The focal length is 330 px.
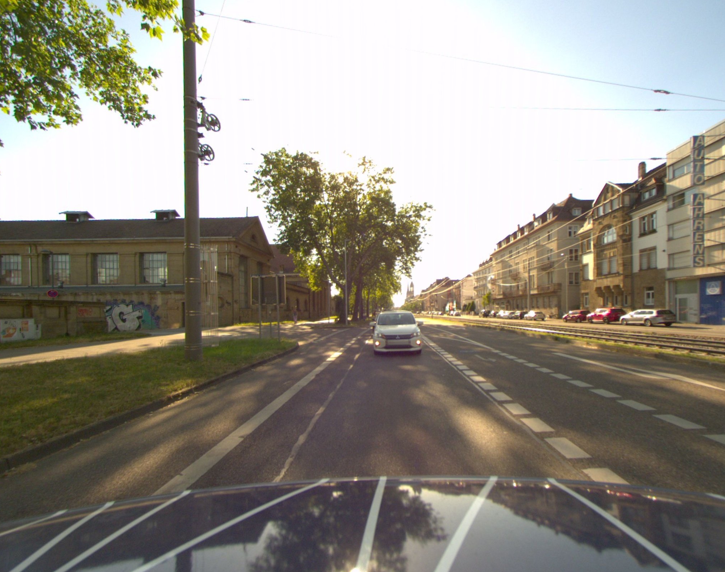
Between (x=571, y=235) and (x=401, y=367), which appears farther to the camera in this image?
(x=571, y=235)

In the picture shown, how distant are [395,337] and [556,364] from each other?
4.62 meters

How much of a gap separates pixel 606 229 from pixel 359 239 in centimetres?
2925

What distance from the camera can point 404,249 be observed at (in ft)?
143

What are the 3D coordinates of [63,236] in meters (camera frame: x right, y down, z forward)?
(-27.76, -4.41, 33.11)

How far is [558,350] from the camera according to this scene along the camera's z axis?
11.1m

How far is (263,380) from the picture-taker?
8035mm

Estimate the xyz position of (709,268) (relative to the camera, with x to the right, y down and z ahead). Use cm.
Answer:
(2856, -138, 2514)

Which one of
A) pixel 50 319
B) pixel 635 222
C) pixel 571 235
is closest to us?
pixel 50 319

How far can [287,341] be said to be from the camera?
15.8 m

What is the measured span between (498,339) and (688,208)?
26.6 m

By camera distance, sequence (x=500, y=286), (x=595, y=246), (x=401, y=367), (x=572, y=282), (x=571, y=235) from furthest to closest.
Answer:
(x=500, y=286), (x=571, y=235), (x=572, y=282), (x=595, y=246), (x=401, y=367)

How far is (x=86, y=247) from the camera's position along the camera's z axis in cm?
3204

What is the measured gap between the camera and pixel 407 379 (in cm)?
758

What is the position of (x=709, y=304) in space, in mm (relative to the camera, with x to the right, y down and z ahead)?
(28826, 1531, 25108)

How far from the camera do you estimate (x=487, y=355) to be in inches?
416

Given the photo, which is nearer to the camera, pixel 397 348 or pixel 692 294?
pixel 397 348

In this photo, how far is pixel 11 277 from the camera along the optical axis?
34128mm

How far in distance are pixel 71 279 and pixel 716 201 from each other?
63490mm

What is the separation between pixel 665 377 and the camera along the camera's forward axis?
6448 millimetres

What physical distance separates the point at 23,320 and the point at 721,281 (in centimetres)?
4325

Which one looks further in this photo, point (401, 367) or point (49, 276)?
point (49, 276)

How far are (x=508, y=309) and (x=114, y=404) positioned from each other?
7485 centimetres
